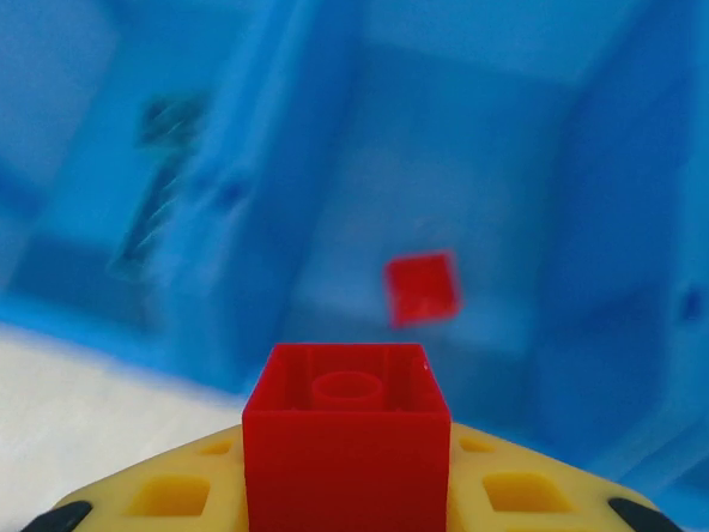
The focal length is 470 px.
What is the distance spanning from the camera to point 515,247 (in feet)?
0.843

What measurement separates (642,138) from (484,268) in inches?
3.72

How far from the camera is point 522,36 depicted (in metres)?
0.257

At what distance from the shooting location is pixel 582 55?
0.837 feet

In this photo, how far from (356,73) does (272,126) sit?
0.453ft

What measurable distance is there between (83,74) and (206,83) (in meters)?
0.069

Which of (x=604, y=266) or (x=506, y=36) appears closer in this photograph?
(x=604, y=266)

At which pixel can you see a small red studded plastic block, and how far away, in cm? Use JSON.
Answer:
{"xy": [346, 451], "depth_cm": 6.4}

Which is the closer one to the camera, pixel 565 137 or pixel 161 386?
pixel 161 386

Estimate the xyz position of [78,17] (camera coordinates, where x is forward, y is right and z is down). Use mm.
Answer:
(251, -151, -136)

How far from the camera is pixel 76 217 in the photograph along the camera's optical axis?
0.257 m

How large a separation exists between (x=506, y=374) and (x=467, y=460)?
0.176m

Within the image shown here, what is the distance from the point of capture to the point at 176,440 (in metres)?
0.231

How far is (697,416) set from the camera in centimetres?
13.2

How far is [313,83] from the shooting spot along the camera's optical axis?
0.187m

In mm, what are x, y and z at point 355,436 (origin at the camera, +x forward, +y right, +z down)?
(63, 0, 23)

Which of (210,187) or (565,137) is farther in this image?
(565,137)

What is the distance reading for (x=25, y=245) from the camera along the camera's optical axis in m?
0.251
